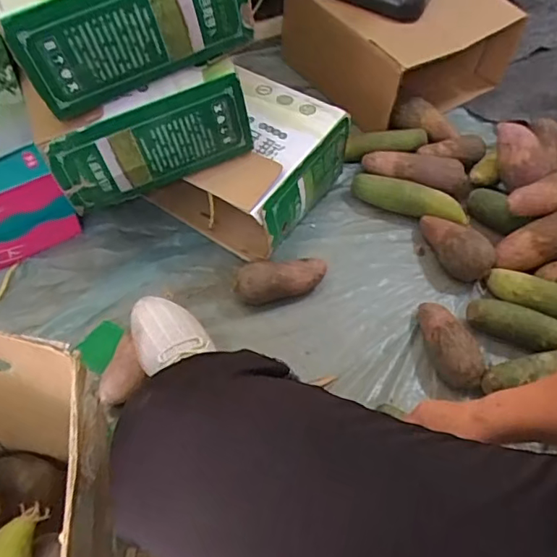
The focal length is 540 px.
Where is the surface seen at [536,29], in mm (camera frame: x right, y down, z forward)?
(662, -640, 1376)

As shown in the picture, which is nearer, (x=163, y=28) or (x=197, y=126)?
(x=163, y=28)

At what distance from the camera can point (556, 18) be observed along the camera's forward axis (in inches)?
55.28

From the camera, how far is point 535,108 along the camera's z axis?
1184mm

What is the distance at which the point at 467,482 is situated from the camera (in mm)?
295

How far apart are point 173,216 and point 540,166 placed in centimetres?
63.9

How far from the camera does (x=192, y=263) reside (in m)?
0.874

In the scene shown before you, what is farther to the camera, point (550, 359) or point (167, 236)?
point (167, 236)

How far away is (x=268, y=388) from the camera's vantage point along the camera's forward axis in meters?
0.295

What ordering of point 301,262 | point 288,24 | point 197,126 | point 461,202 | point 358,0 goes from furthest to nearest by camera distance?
point 288,24 → point 358,0 → point 461,202 → point 301,262 → point 197,126

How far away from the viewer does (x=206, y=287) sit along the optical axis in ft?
2.753

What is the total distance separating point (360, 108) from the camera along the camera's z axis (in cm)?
108.8

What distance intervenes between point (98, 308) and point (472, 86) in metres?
1.009

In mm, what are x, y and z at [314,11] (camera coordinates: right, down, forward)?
(70, -525, 1055)

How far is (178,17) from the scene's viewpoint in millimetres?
618

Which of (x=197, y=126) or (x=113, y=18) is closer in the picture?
(x=113, y=18)

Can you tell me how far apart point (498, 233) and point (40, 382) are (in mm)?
799

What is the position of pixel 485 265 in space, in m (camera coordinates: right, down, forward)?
(0.327, -0.020, 0.846)

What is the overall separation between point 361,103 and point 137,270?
567mm

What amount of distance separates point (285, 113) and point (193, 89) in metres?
0.219

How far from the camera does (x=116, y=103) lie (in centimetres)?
68.5

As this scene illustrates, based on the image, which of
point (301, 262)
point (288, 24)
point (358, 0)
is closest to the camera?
point (301, 262)

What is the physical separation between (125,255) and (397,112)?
56.8cm
